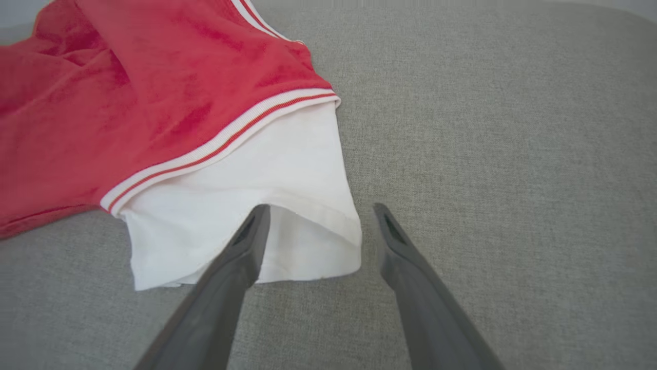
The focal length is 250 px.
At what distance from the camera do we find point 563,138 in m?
0.155

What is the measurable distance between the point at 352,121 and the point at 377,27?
125 millimetres

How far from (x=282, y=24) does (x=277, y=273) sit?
0.782 feet

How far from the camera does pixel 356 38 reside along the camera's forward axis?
0.223m

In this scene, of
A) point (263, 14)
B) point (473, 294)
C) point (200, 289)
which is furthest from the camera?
point (263, 14)

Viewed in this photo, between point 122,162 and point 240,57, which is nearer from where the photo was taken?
point 122,162

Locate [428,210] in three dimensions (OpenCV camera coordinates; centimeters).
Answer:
(5.6, 1.5, 13.7)

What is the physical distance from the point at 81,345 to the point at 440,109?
252 mm

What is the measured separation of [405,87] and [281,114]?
9.3 centimetres

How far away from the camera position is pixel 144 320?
0.415 ft

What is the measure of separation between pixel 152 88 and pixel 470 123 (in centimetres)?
22.1

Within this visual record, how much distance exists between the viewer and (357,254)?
0.130 m

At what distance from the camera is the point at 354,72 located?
196mm

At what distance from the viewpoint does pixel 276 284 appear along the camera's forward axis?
0.420 feet

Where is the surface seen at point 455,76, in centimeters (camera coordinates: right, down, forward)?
(9.6, -8.0, 18.7)

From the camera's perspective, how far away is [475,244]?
0.128m

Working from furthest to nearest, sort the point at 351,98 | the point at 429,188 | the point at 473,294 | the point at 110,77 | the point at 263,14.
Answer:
the point at 263,14 > the point at 110,77 > the point at 351,98 > the point at 429,188 > the point at 473,294

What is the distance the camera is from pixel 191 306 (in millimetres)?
62

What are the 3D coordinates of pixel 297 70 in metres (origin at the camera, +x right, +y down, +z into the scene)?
(-0.020, -0.079, 0.175)

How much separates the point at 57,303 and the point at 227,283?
14.6 centimetres

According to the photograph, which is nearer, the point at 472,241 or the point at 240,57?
the point at 472,241

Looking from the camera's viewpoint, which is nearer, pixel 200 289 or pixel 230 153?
pixel 200 289

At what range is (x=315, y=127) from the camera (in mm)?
162
